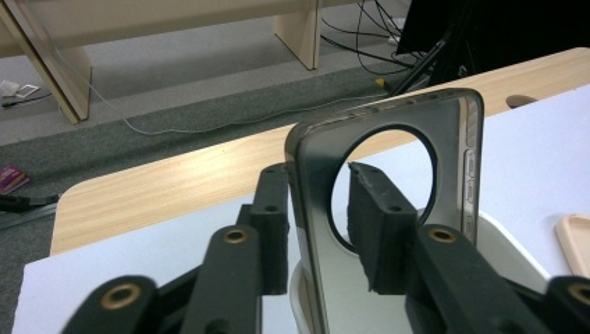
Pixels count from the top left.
Question: Which is the more distant of the point at [166, 123] and the point at [466, 259]? Use a full sentence.
Answer: Of the pair the point at [166, 123] and the point at [466, 259], the one farther out is the point at [166, 123].

Question: Need depth of the point at [220, 221] from the camera. Use a full sentence.
Answer: The distance from the camera to the point at [220, 221] is 0.25 m.

Question: Between the point at [188, 34] and the point at [128, 67], how far is it? Use a full sentence.
Answer: Taking depth into account, the point at [128, 67] and the point at [188, 34] are 0.50 m apart.

Question: the depth at the point at [91, 110]? Use a full sentence.
Answer: The camera sees the point at [91, 110] at a depth of 1.48 m.

Question: I need to know: is the point at [128, 67] over 4 m from the camera?
Answer: no

Question: Which has the larger depth value, the point at [330, 234] or the point at [188, 34]? Use a full sentence.
Answer: Of the point at [330, 234] and the point at [188, 34], the camera is farther from the point at [188, 34].

Question: distance from the point at [466, 259] to the point at [166, 123]? Use a full sentence.
Answer: A string stretched from the point at [466, 259] to the point at [166, 123] would measure 1.51 m.

